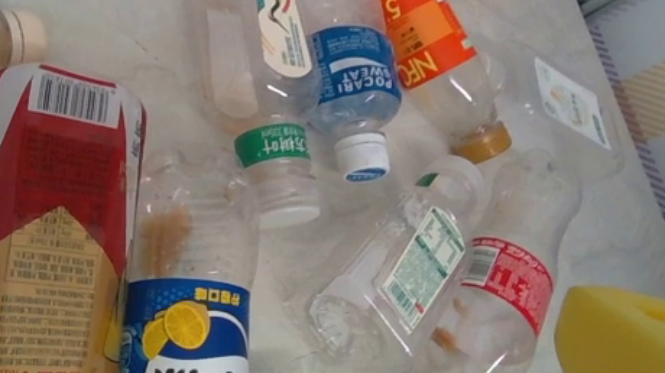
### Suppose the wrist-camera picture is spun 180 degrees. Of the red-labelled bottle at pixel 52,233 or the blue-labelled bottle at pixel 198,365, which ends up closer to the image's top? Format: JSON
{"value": "the blue-labelled bottle"}

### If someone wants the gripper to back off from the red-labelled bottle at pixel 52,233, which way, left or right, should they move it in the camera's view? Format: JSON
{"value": "right"}

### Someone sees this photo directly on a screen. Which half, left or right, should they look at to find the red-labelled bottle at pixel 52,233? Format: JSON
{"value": "left"}

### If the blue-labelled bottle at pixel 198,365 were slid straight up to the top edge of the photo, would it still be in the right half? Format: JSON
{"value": "no"}

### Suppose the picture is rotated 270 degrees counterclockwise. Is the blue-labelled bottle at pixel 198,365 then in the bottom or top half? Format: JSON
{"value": "top"}

